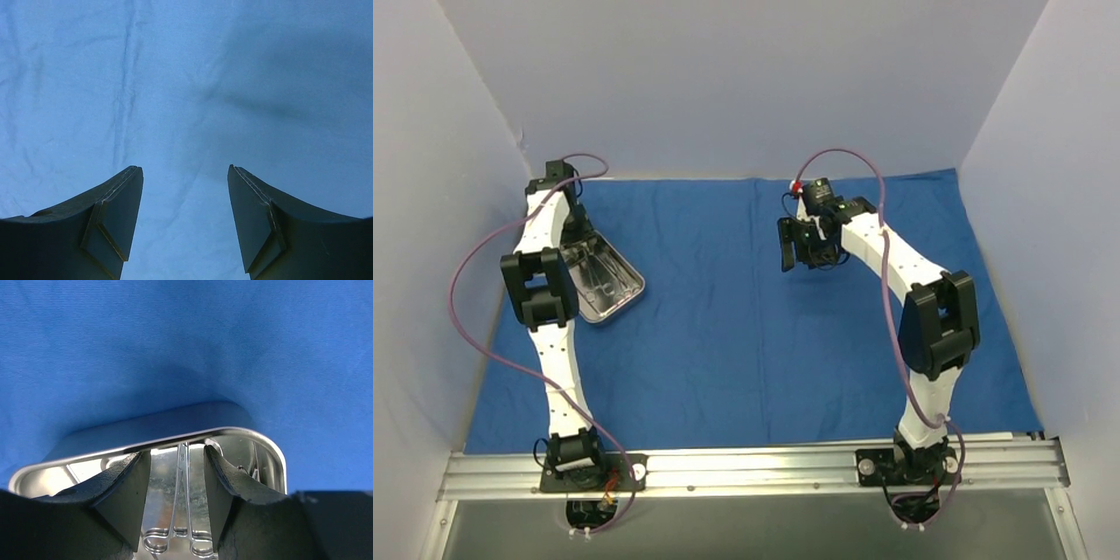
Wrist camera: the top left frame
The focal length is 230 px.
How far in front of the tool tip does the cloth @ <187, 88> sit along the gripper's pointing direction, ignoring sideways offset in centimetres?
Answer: 10.5cm
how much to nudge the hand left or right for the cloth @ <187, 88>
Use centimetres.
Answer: right by 0.4cm
